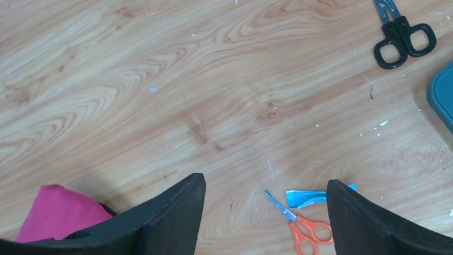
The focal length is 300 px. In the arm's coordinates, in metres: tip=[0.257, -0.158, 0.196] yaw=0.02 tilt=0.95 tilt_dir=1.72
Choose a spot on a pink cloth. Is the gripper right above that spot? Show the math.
Pink cloth: pixel (65, 212)
Where the gripper would land: (295, 173)
Error right in the image ≈ -0.242 m
Error up in the image ≈ -0.046 m
Image right, in the arm's axes = (cos(yaw), sin(yaw)) = (cos(0.02), sin(0.02)) = (1.000, 0.020)
Image up, in the arm's axes = (-sin(yaw), cos(yaw)) = (-0.020, 1.000)
Move = error right × image right + error up × image up = -0.242 × (1.000, 0.020) + (-0.046) × (-0.020, 1.000) = (-0.241, -0.051) m
Goal = tip + move = (0.257, -0.158) + (-0.241, -0.051) = (0.016, -0.209) m
Distance to move = √((-0.241)² + (-0.051)²) = 0.246 m
Lined up (within 0.02 m)? 0.246 ≥ 0.02, so no
